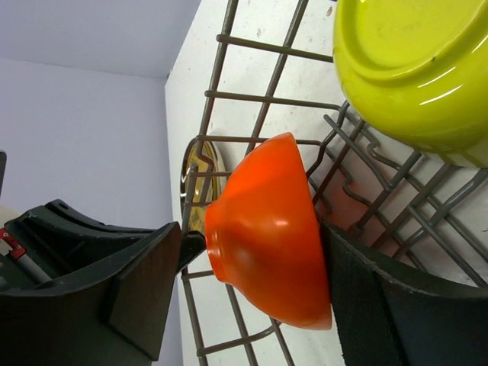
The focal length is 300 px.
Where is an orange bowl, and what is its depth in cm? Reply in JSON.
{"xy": [264, 229], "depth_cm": 12.7}
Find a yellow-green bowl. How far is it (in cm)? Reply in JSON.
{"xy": [412, 69], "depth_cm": 8.9}
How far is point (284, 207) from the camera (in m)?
0.126
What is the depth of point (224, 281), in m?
0.160
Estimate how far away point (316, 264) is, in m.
0.121
